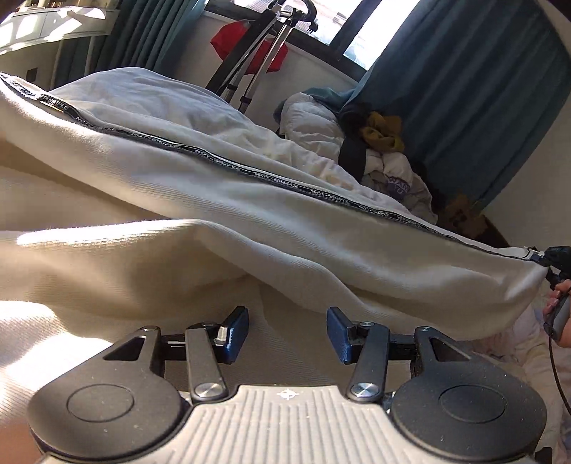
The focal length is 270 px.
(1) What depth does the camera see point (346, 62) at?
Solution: It's roughly 1.3m from the lens.
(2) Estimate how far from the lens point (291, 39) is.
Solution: 1.2m, roughly.
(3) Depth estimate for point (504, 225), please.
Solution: Depth: 1.5m.
